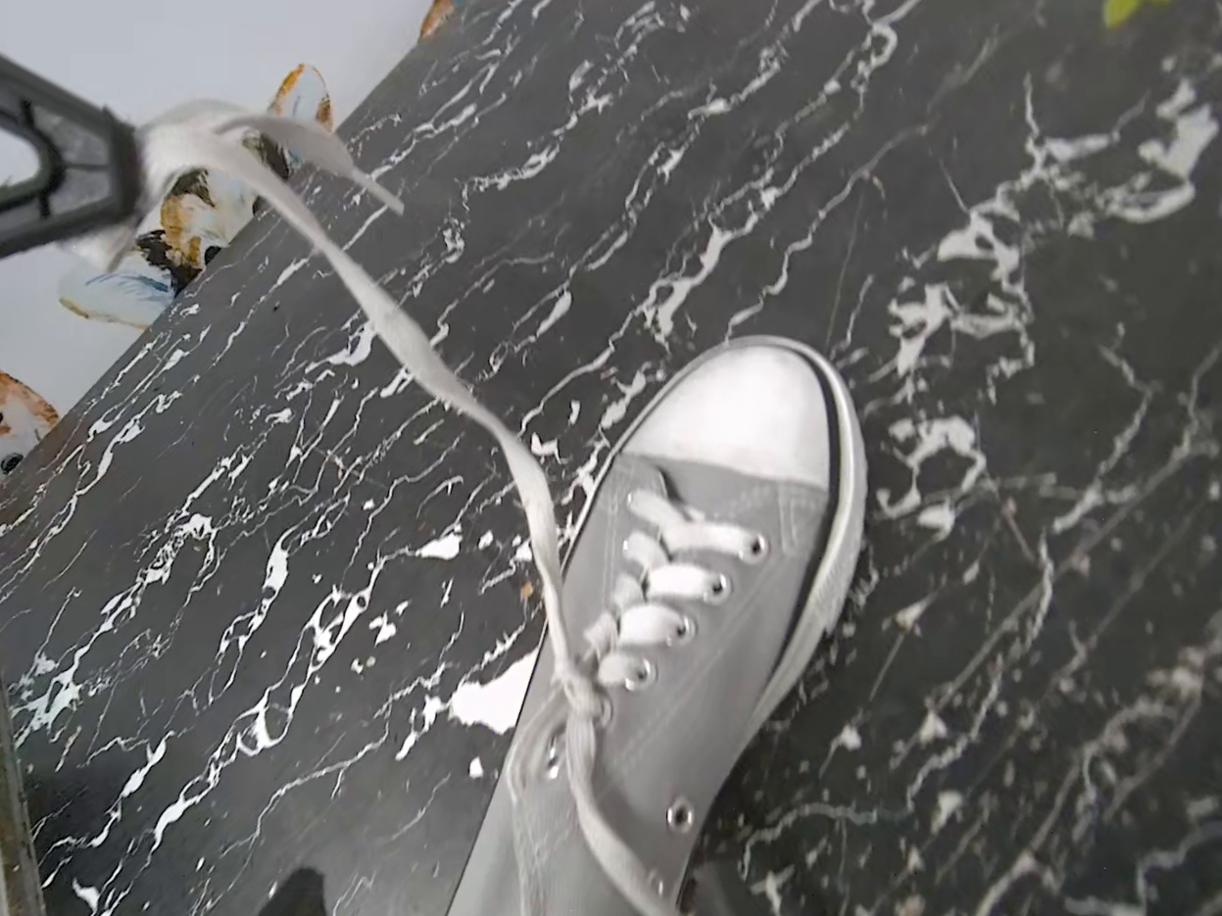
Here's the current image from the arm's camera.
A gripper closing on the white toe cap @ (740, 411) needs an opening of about 56 mm.
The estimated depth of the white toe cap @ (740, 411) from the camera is 215 mm.
